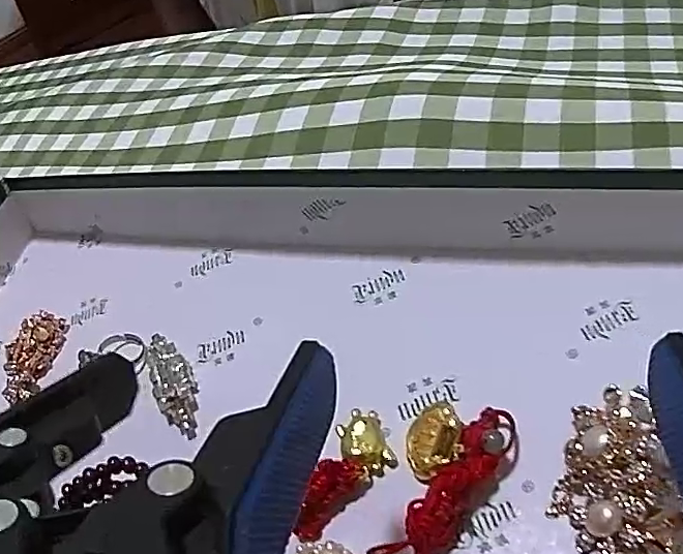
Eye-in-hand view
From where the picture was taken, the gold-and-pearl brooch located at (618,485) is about 13.5cm away.
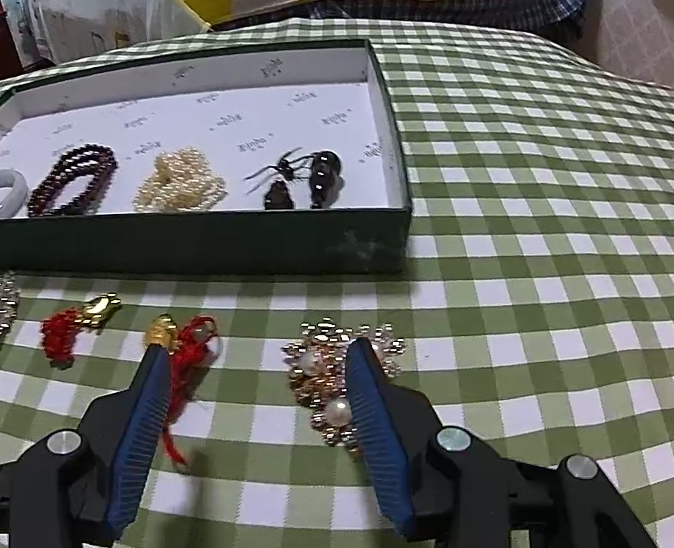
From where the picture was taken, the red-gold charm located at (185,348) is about 15.4cm away.
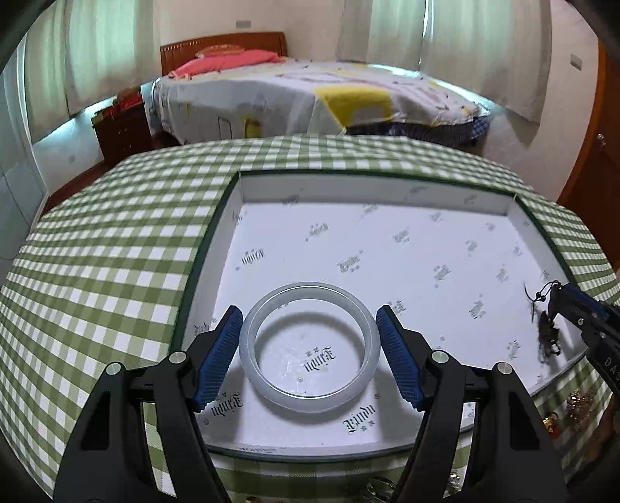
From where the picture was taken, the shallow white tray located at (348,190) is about 21.8cm away.
